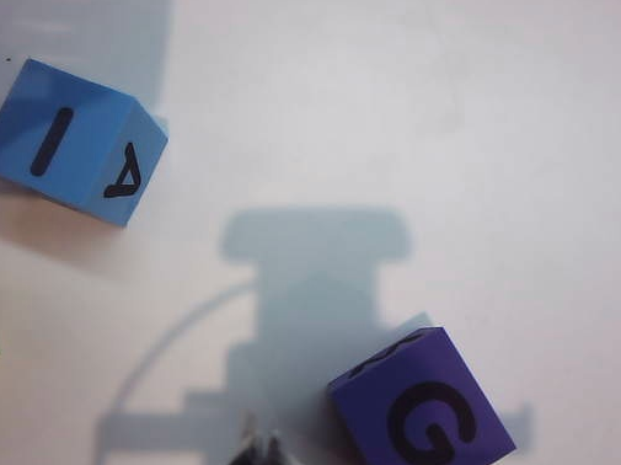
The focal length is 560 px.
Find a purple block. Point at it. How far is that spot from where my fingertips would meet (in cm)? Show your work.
Where the fingertips would meet: at (262, 447), depth ≈ 9.6 cm
Purple block: at (426, 428), depth ≈ 20.7 cm
Forward = object depth - fingertip depth = 20.7 - 9.6 = 11.1 cm
Right of the fingertips ≈ 5.0 cm
Down from the fingertips ≈ 3.6 cm
Distance = sqrt(forward^2 + right^2 + down^2) = sqrt(11.1^2 + 5.0^2 + 3.6^2) = 12.7 cm
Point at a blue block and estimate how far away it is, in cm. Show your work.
Position in the image: (68, 138)
Edge pixels: (50, 196), (99, 85)
Size in pixels = sqrt((99 - 50)^2 + (196 - 85)^2) = 121 px
Physical size ≈ 5.0 cm
Distance from the camera = focal length * physical size / size in pixels = 560 * 5.0 / 121 = 23.1 cm
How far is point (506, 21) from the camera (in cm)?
29.1
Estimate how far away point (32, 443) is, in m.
0.256
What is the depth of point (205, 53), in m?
0.290
